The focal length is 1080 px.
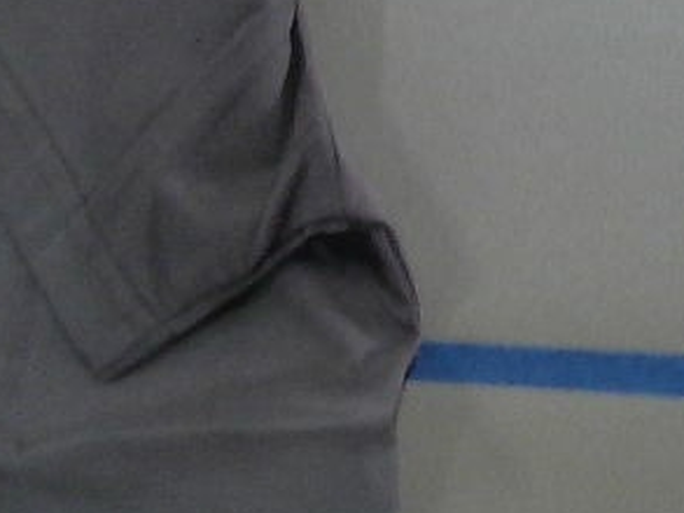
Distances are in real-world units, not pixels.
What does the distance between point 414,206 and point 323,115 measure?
0.031m

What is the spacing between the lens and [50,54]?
0.930 feet

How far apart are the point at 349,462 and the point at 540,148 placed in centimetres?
8.7

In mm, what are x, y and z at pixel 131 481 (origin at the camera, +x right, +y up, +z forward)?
(-51, -55, 268)

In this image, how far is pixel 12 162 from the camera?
0.284m

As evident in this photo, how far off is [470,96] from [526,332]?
58 mm

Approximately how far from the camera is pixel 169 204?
271mm

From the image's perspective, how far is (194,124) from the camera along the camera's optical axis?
0.890 feet

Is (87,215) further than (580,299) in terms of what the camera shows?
Yes

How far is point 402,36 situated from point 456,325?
0.072 m

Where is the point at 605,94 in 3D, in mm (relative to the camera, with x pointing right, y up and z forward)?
(62, 38, 251)

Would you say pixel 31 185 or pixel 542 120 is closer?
pixel 542 120

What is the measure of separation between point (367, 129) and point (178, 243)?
0.178ft

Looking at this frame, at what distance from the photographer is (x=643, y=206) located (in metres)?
0.247

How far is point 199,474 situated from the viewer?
264 millimetres

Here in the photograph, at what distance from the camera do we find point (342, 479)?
0.257 m

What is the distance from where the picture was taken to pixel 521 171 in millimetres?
254

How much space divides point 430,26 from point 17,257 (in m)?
0.120

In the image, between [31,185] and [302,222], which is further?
[31,185]

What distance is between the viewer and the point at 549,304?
0.250 m

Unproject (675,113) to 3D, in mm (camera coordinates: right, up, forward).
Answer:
(78, 34, 246)
